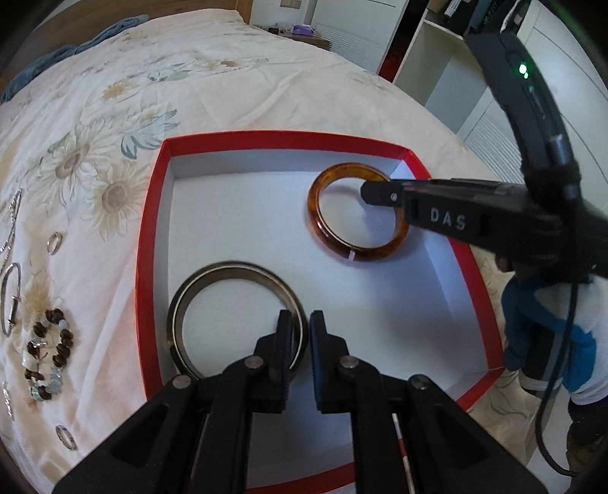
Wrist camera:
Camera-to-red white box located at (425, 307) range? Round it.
approximately 15 centimetres

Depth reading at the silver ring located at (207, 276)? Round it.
approximately 12 centimetres

